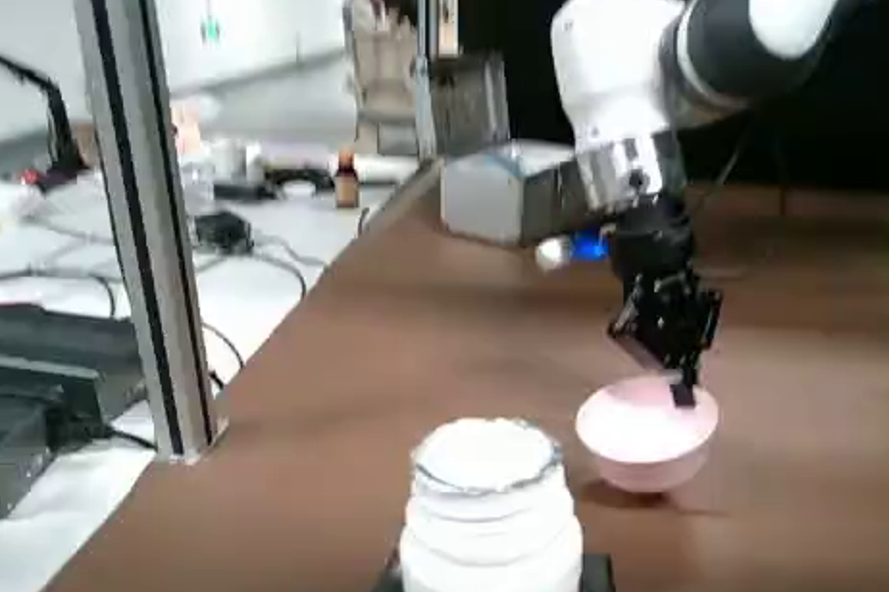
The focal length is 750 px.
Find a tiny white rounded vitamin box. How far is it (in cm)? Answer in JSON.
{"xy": [487, 579], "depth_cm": 12.3}
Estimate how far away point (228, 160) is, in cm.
147.3
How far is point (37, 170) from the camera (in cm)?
144.9
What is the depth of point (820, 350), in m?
0.951
